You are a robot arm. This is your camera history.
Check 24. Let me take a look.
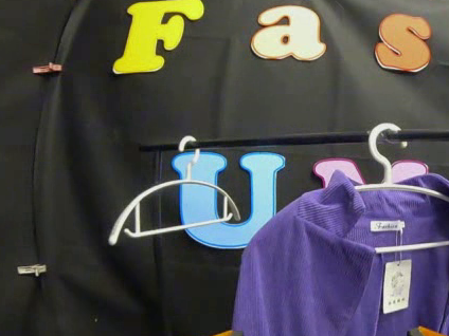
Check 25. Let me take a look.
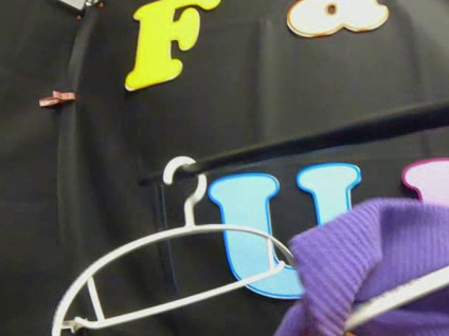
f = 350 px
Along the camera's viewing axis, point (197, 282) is 768 mm out.
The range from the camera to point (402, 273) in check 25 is 130 mm.
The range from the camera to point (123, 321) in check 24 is 1047 mm.
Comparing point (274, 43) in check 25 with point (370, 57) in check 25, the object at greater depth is point (274, 43) in check 25.
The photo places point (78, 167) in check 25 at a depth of 931 mm.
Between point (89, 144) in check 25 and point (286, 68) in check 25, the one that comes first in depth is point (286, 68) in check 25.
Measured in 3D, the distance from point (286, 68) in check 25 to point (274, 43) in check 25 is 83 mm.
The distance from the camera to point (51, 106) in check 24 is 1059 mm.
